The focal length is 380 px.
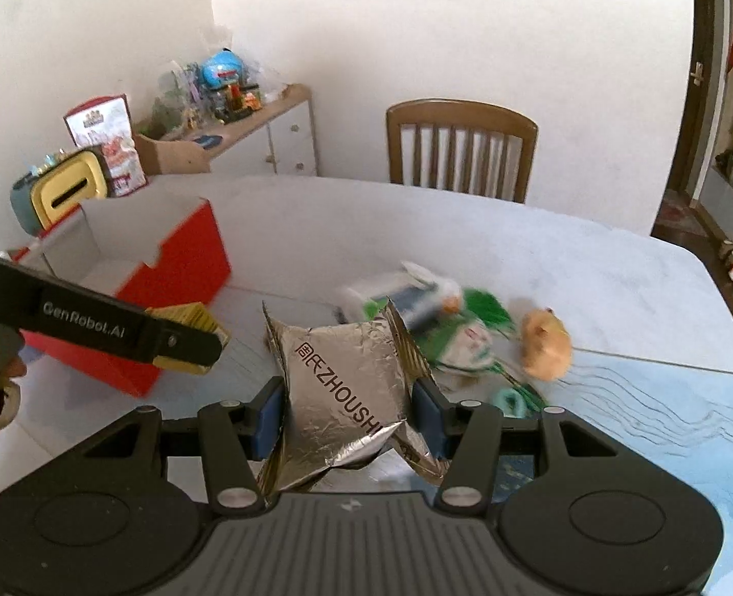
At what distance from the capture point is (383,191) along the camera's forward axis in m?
0.607

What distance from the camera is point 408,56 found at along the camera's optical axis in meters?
1.009

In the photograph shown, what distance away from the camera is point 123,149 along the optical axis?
640mm

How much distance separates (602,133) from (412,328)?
110.5 centimetres

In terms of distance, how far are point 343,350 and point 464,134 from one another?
1090mm

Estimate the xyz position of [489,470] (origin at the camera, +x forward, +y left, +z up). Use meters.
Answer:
(0.065, -0.023, -0.032)

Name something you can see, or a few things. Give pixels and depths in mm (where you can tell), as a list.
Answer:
- yellow box (190, 321)
- crinkled silver foil pouch (341, 388): 127 mm
- orange plush toy (546, 344): 301 mm
- open red carton (169, 270): 348 mm

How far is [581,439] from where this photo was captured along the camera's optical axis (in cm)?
7.5

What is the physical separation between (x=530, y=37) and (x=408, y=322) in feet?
3.433

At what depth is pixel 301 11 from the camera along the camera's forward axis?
0.972 m

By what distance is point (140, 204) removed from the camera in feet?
1.417

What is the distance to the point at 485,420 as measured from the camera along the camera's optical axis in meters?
0.087

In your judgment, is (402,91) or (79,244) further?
(402,91)

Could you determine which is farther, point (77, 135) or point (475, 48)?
point (475, 48)

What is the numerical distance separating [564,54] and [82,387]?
133.1cm

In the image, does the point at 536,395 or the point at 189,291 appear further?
the point at 189,291

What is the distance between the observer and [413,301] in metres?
0.321

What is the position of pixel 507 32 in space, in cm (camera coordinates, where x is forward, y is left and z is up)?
(86.8, -42.4, 77.0)
